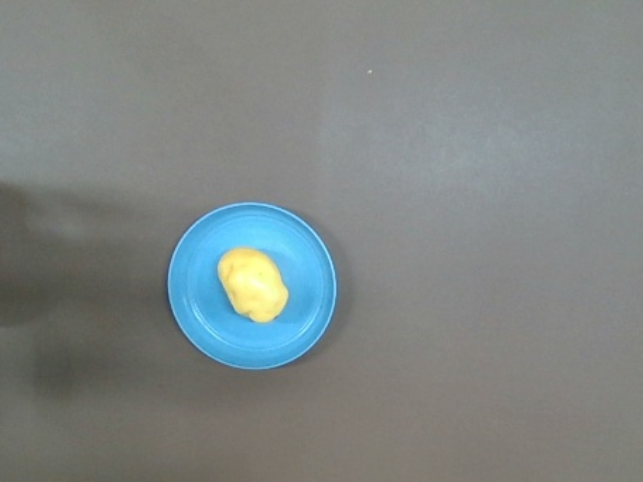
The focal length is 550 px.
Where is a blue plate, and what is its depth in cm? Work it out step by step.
Position in the image: (232, 338)
Endpoints: (168, 285), (335, 285)
Apparent size = 335 - 168 = 167 px
Real size: about 19.8 cm
Depth = focal length * real size / apparent size = 550 * 19.8 / 167 = 65.2 cm
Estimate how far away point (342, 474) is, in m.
0.709
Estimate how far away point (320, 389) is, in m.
0.690
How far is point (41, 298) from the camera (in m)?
0.671
